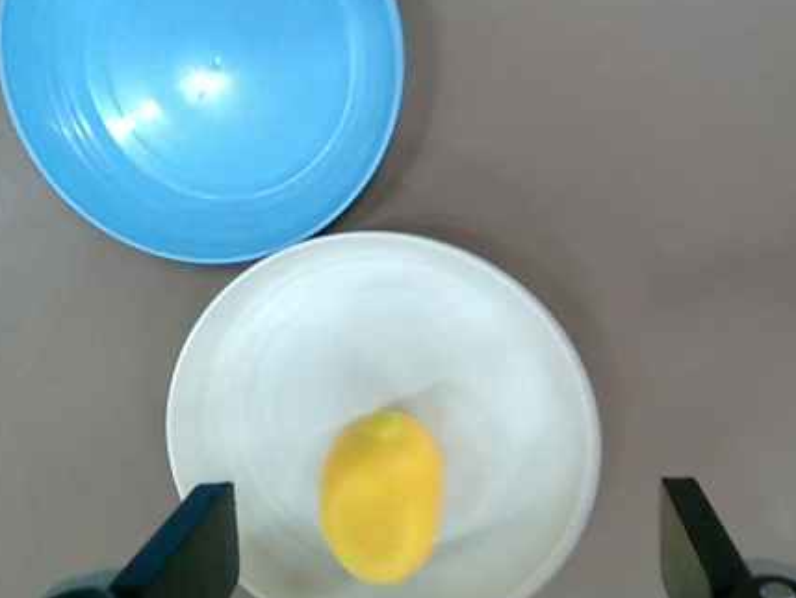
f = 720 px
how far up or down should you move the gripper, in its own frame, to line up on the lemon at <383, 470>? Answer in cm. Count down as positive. 7.4
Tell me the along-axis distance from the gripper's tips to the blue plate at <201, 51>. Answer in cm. 20.9
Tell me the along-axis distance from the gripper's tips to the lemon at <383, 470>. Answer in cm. 17.1
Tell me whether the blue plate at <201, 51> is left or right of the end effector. left
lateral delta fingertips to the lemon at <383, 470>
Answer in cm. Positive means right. -4.2
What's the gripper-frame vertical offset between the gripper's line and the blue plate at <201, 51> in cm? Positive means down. -12.6
